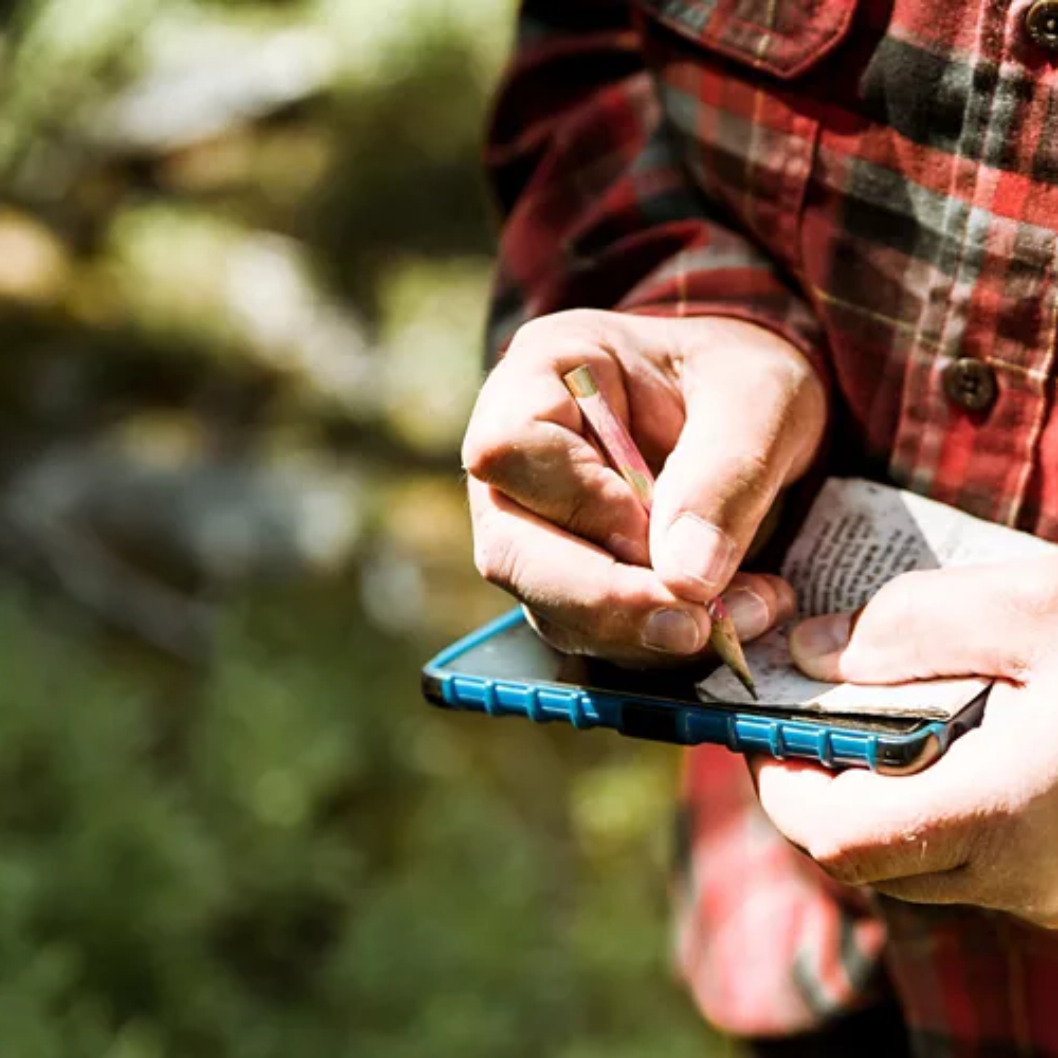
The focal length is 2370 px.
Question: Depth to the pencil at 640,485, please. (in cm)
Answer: 66.5

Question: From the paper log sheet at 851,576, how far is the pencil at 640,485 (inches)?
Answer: 2.9

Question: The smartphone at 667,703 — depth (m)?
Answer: 0.647

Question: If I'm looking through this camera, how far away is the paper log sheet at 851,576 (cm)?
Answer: 69.5

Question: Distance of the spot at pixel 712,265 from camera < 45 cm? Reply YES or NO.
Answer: NO

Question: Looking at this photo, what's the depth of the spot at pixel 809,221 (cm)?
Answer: 71.5

